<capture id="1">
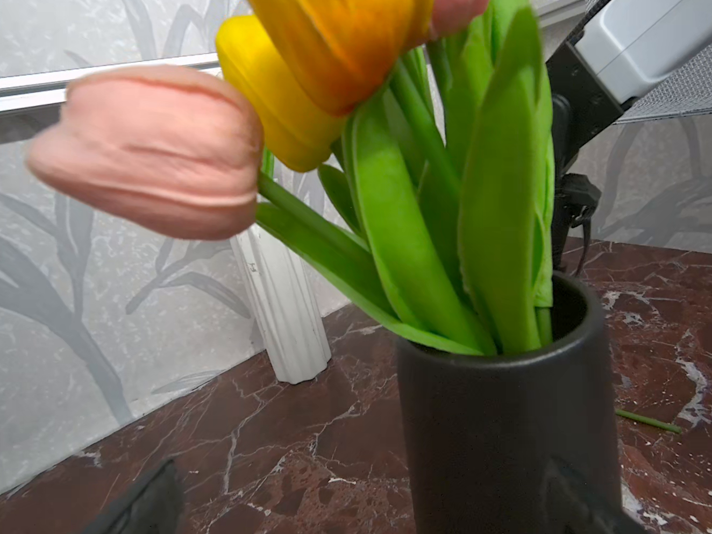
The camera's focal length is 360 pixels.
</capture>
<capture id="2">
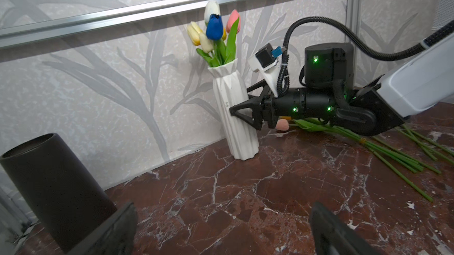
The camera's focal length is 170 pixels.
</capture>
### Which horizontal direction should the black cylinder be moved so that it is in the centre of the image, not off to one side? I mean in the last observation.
Right

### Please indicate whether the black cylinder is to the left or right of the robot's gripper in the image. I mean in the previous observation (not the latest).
Right

